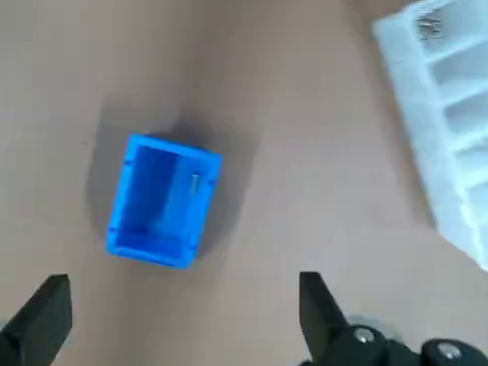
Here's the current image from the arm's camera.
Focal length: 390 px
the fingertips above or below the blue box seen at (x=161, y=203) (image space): Below.
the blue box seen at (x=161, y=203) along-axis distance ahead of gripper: 39.0 centimetres.
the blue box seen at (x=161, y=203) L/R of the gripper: Left.
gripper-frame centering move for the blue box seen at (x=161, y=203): Left by 6.1 centimetres / down by 8.2 centimetres.
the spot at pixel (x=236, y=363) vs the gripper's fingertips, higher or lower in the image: Lower.
